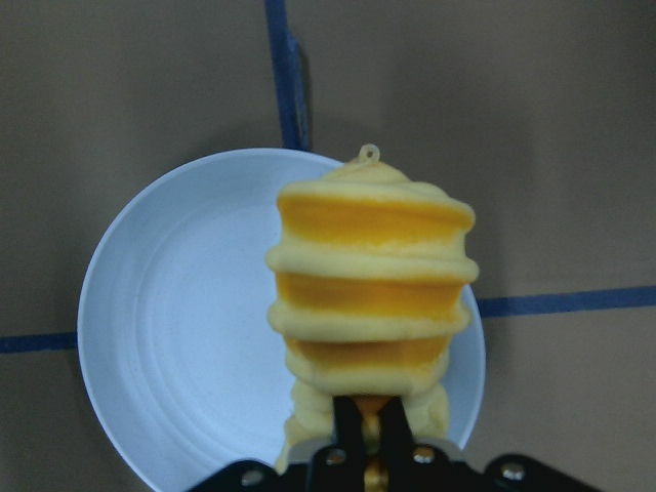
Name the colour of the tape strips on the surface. Blue
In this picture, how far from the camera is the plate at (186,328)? 26 cm
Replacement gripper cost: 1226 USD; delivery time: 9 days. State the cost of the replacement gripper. The replacement gripper costs 1226 USD.
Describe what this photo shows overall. A dark gripper at the bottom edge is at a soft-looking, ridged item with cream and golden-orange bands and a small loop at its top. The item is over the right side of a round, pale plate. The plate rests on a brownish-grey surface marked with strips of blue tape.
